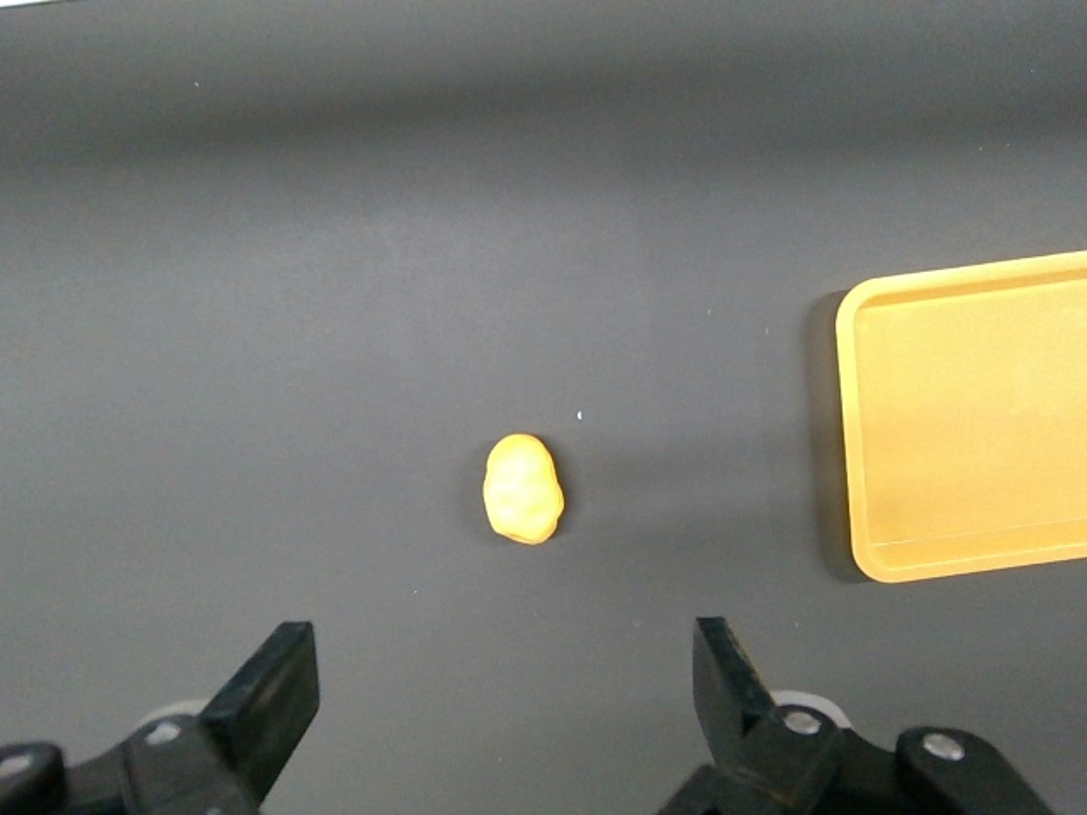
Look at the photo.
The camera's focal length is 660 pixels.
Suppose a sheet of paper hides the photo's right half. Would most of the tray at pixel (977, 427) be hidden?
yes
Looking at a transparency of this image from the side where it reads correctly, is the tray at pixel (977, 427) to the left or right?
right
